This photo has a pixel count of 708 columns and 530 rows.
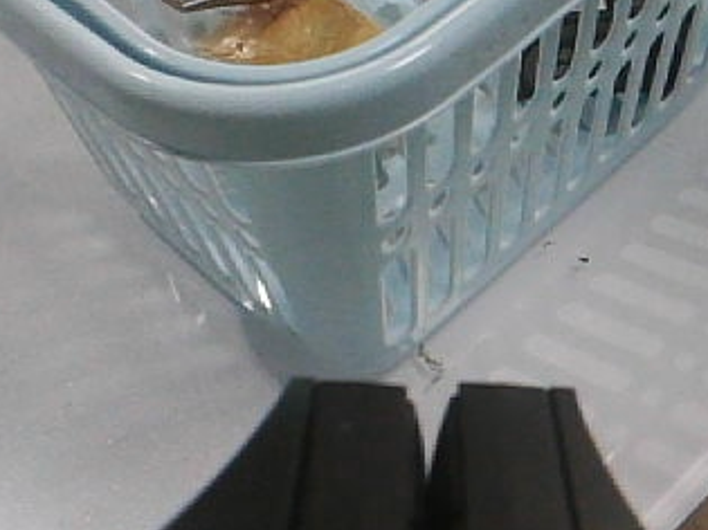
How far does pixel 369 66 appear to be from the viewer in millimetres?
247

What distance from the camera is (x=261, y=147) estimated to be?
0.828 ft

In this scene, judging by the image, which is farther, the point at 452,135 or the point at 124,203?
the point at 124,203

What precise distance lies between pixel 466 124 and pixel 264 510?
23.6 centimetres

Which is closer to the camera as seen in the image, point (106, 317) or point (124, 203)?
point (106, 317)

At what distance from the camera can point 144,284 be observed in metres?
0.452

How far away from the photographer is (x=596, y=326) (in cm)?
41.2

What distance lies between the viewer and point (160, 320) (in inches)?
17.37

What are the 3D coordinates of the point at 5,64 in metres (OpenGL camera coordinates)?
(-0.166, 0.097, -0.540)

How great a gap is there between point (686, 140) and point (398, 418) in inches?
15.04

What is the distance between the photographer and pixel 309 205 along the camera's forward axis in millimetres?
304

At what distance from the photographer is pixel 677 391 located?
393 mm

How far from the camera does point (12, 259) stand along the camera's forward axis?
1.534 feet

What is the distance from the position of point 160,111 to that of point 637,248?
0.782ft

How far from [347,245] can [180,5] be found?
15.5 centimetres

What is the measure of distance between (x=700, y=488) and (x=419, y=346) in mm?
112

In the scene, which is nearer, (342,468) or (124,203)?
(342,468)

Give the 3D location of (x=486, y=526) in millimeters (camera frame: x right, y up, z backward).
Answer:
(11, -21, -89)

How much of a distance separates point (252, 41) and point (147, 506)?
18.0 cm

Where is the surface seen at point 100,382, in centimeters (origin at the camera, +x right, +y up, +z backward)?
(-9.5, -4.4, -42.8)

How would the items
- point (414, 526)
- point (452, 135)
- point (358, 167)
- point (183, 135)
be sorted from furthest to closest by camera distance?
point (452, 135) → point (358, 167) → point (183, 135) → point (414, 526)

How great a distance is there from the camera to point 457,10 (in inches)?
10.32

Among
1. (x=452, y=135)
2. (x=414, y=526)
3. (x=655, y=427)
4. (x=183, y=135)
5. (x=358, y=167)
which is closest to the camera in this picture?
(x=414, y=526)
